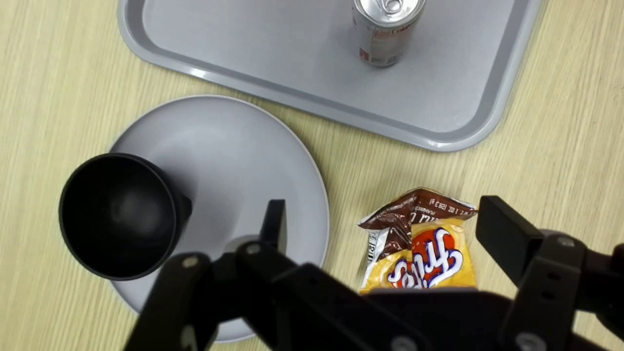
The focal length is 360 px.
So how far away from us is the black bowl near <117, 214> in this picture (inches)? 15.2 inches
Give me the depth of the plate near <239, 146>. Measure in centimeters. 38.6 centimeters
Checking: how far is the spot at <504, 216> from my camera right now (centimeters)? 13.7 centimeters
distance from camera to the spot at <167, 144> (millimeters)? 395 millimeters
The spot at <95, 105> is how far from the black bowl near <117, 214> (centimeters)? 12.9 centimeters
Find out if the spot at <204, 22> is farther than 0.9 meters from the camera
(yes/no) No
